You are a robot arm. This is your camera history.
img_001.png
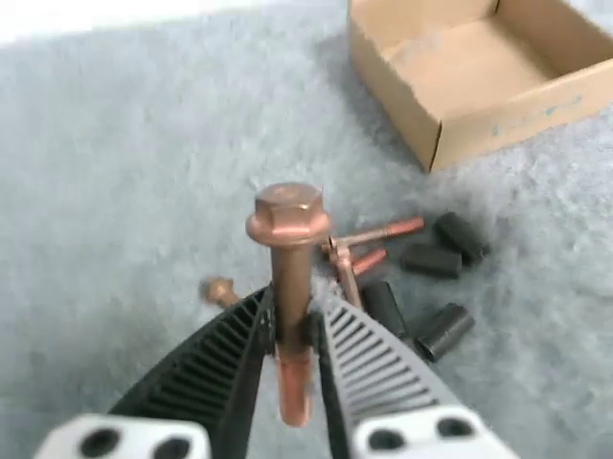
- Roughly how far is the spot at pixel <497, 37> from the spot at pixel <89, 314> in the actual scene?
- Around 410 mm
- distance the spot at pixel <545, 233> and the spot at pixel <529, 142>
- Around 82 mm
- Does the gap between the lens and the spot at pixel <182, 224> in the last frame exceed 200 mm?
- Yes
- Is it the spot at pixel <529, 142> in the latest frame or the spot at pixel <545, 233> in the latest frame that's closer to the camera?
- The spot at pixel <545, 233> in the latest frame
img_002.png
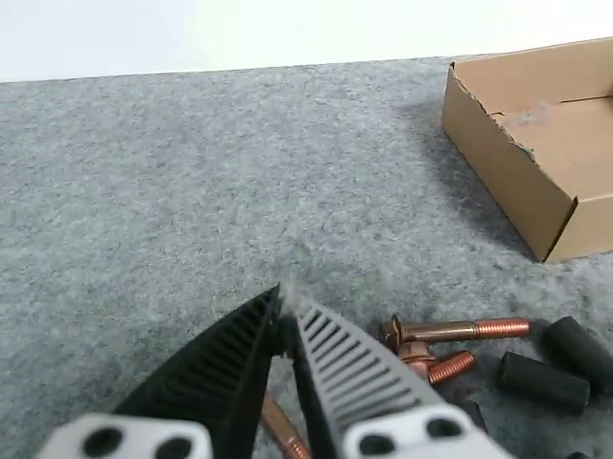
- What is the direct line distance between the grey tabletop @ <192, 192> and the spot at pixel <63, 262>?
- Around 96 mm
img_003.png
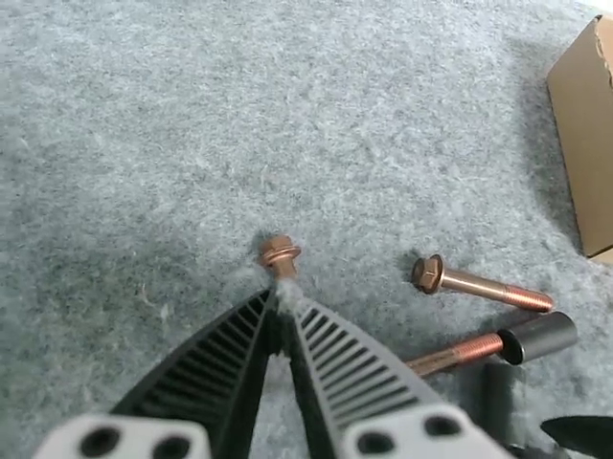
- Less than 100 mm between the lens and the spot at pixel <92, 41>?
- No
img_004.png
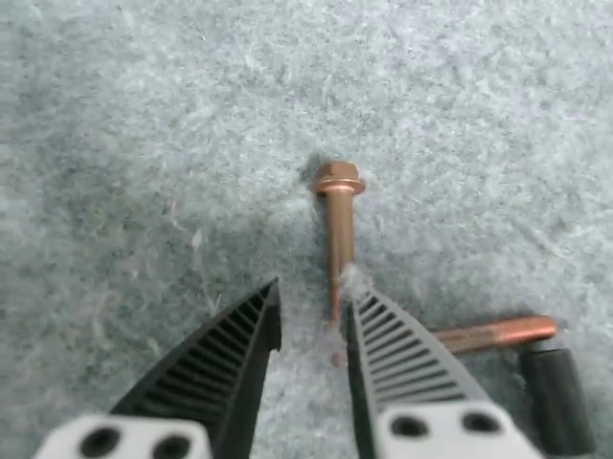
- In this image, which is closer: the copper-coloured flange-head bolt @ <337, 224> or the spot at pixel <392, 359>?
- The spot at pixel <392, 359>
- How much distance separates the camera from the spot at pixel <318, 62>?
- Around 194 mm
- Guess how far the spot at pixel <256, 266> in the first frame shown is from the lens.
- Around 292 mm
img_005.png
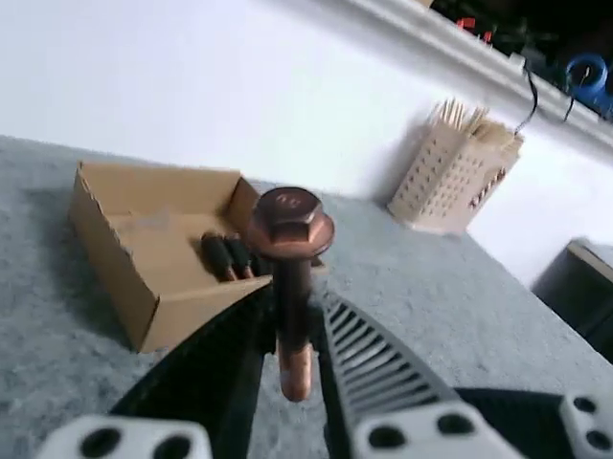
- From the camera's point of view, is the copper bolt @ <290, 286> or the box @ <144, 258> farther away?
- The box
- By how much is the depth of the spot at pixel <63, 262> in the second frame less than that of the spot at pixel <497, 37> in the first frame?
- 120 mm
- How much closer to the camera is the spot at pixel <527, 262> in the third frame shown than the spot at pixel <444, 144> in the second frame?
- 111 mm
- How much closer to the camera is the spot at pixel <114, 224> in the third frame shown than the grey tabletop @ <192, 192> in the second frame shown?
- 120 mm
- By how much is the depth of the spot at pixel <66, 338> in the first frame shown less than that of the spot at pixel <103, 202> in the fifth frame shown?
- 85 mm
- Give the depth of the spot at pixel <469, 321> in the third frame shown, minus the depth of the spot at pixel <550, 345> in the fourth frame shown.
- 41 mm
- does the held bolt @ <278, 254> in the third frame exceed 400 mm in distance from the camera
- No
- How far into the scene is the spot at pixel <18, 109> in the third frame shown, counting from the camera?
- Around 219 mm
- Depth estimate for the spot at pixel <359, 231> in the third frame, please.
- Around 221 mm
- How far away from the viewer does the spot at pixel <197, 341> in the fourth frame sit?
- Around 103 mm
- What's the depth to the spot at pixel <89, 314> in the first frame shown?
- Around 285 mm
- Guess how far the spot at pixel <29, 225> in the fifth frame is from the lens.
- Around 328 mm
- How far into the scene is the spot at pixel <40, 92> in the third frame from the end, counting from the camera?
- Around 226 mm
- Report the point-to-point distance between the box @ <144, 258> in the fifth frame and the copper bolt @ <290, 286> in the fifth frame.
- Around 265 mm
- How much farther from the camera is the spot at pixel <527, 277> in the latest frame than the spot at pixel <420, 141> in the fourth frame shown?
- 880 mm
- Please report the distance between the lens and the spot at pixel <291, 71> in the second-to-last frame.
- Around 189 mm
